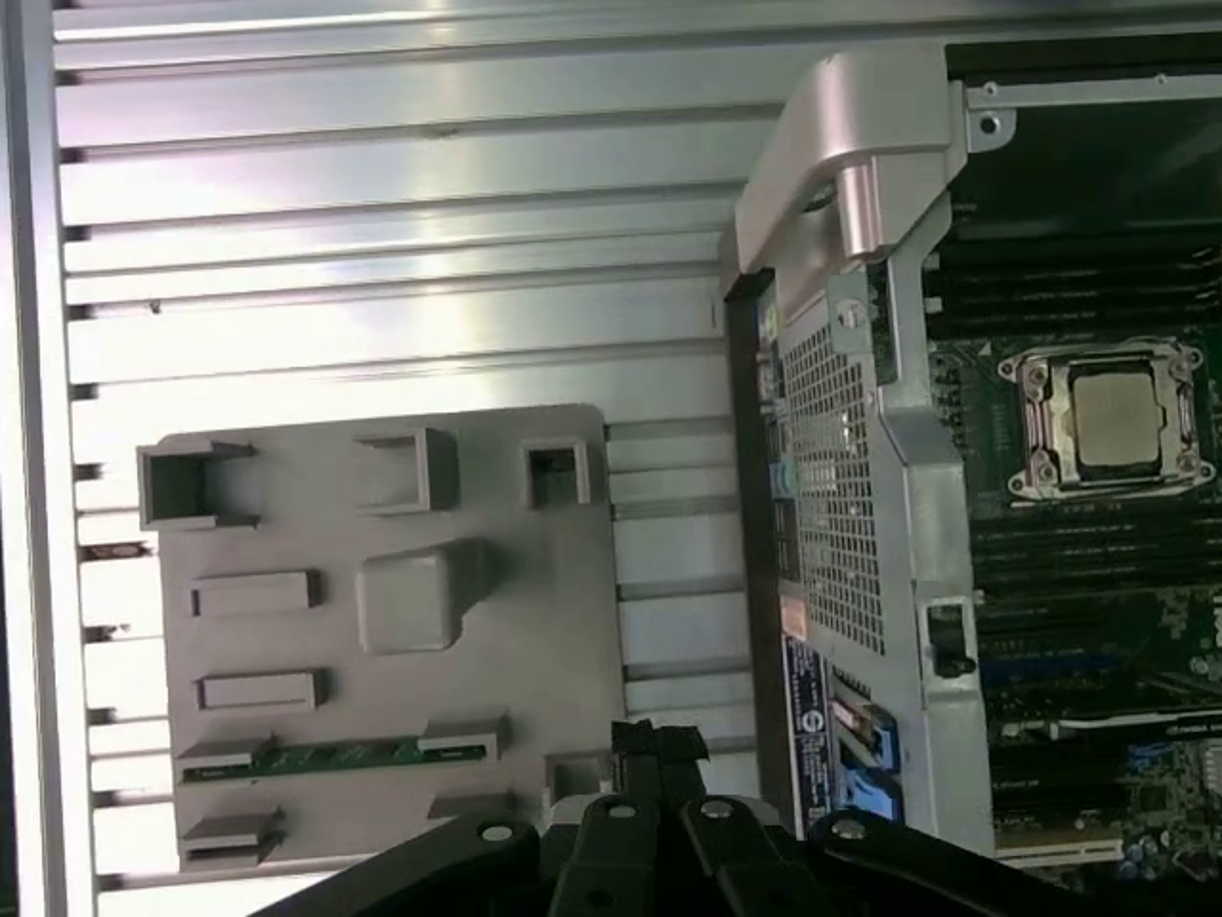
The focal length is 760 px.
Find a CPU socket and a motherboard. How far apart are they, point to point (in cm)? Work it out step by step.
CPU socket: pixel (1110, 415), depth: about 35.6 cm
Motherboard: pixel (1075, 348), depth: about 36.3 cm
Offset across the image: about 3.5 cm
Depth offset = 36.3 - 35.6 = 0.7 cm
Straight-line distance = sqrt(offset across the image^2 + depth offset^2) = sqrt(3.5^2 + 0.7^2) = 3.6 cm
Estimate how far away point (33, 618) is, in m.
0.365
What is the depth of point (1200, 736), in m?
0.295
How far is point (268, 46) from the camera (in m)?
0.379
